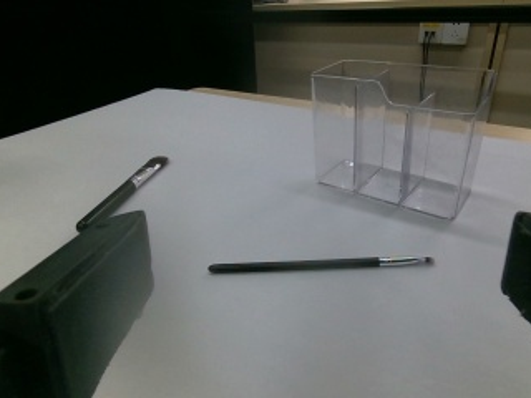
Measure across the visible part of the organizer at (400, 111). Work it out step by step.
True size: about 11.4 cm
Edge pixels: (394, 202), (404, 65)
Size in the image = sqrt((404 - 394)^2 + (202 - 65)^2) = 137 px
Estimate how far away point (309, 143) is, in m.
0.42
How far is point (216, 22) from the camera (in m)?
1.38
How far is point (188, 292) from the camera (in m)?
0.23
